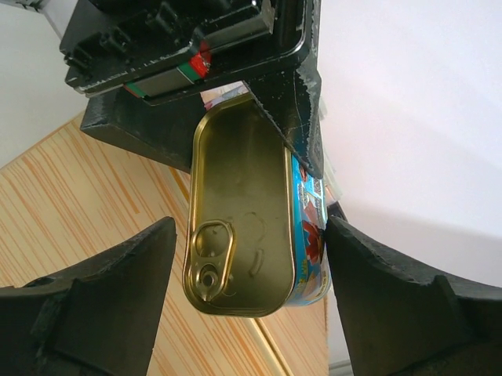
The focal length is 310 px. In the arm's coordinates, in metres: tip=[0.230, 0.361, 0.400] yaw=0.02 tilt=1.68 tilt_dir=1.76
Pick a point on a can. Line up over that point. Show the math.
Can: pixel (255, 256)
Spot straight below the gripper: (249, 222)
Offset right in the picture ≈ -0.010 m
Offset up in the picture ≈ -0.031 m
Picture right, in the arm's axes = (cos(yaw), sin(yaw)) = (cos(0.02), sin(0.02)) = (1.000, 0.020)
Picture up, in the arm's axes = (-sin(yaw), cos(yaw)) = (-0.020, 1.000)
Move = offset right × picture right + offset up × picture up = -0.010 × (1.000, 0.020) + (-0.031) × (-0.020, 1.000) = (-0.009, -0.031) m
New position = tip + move = (0.230, 0.361) + (-0.009, -0.031) = (0.221, 0.330) m
Distance to move = √((-0.009)² + (-0.031)²) = 0.032 m
Lined up before moving (within 0.02 m)? 0.032 ≥ 0.02, so no
